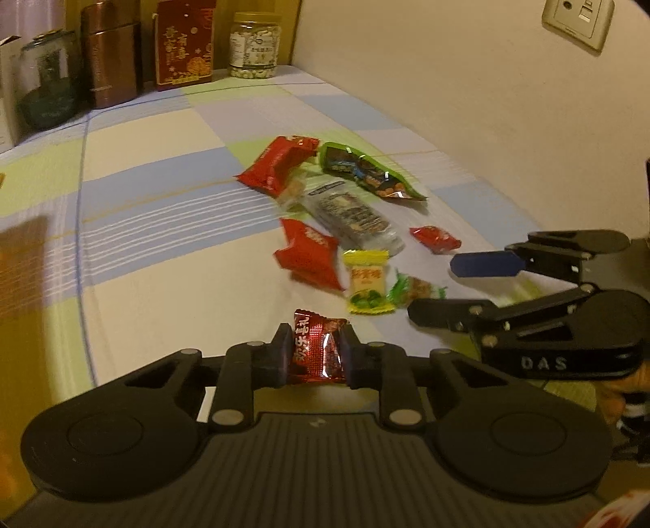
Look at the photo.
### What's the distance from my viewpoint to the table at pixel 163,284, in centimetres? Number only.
19

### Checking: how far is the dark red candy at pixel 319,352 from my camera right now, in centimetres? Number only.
14

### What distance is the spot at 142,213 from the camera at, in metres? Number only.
0.23

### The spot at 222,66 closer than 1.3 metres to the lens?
yes

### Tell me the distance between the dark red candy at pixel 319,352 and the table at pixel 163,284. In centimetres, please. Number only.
12

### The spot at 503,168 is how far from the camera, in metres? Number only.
0.34

